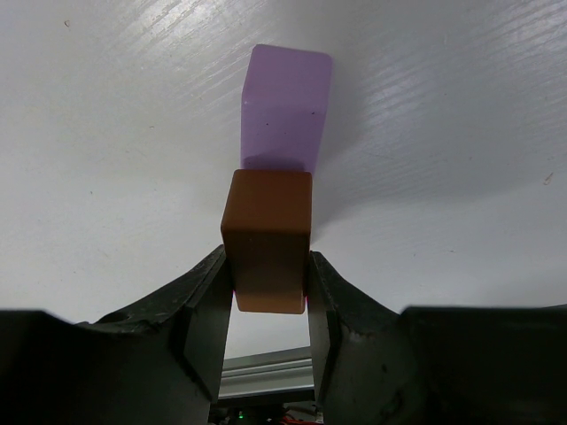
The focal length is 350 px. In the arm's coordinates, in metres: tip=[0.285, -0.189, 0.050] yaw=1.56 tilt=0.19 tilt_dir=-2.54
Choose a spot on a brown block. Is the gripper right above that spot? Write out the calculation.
Brown block: at (267, 219)
Where the gripper would land: (269, 254)
Offset right in the picture ≈ 0.003 m
Offset up in the picture ≈ 0.035 m
Picture right, in the arm's axes = (cos(yaw), sin(yaw)) = (cos(1.56), sin(1.56)) = (0.011, 1.000)
Picture up, in the arm's axes = (-sin(yaw), cos(yaw)) = (-1.000, 0.011)
Move = offset right · picture right + offset up · picture up = 0.003 · (0.011, 1.000) + 0.035 · (-1.000, 0.011) = (-0.035, 0.003) m
New position = tip + move = (0.285, -0.189) + (-0.035, 0.003) = (0.250, -0.186) m
Distance to move = √((-0.035)² + 0.003²) = 0.035 m
Lined up (within 0.02 m)? 0.035 ≥ 0.02, so no
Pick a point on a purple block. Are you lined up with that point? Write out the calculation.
Purple block: at (288, 80)
Where the gripper would land: (269, 254)
Offset right in the picture ≈ 0.005 m
Offset up in the picture ≈ 0.066 m
Picture right, in the arm's axes = (cos(yaw), sin(yaw)) = (cos(1.56), sin(1.56)) = (0.011, 1.000)
Picture up, in the arm's axes = (-sin(yaw), cos(yaw)) = (-1.000, 0.011)
Move = offset right · picture right + offset up · picture up = 0.005 · (0.011, 1.000) + 0.066 · (-1.000, 0.011) = (-0.066, 0.006) m
New position = tip + move = (0.285, -0.189) + (-0.066, 0.006) = (0.219, -0.183) m
Distance to move = √((-0.066)² + 0.006²) = 0.066 m
Lined up (within 0.02 m)? 0.066 ≥ 0.02, so no
